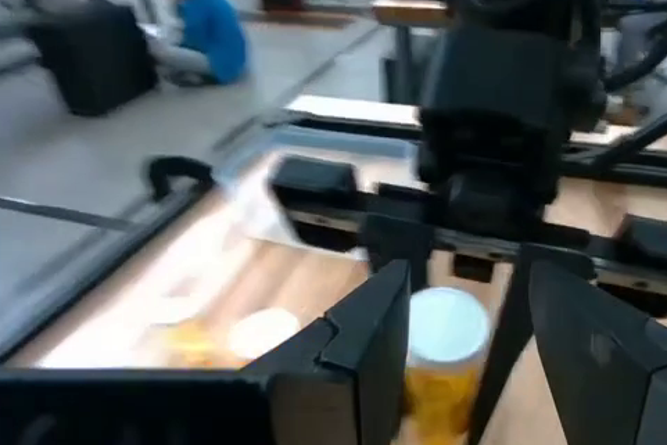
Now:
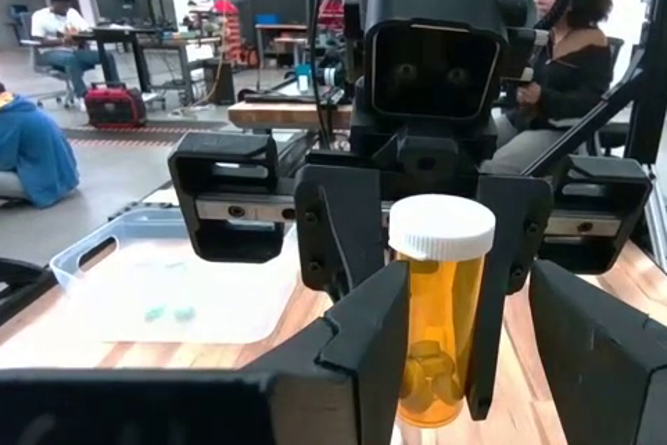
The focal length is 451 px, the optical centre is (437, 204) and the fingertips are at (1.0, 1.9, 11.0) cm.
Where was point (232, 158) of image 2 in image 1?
[316, 189]
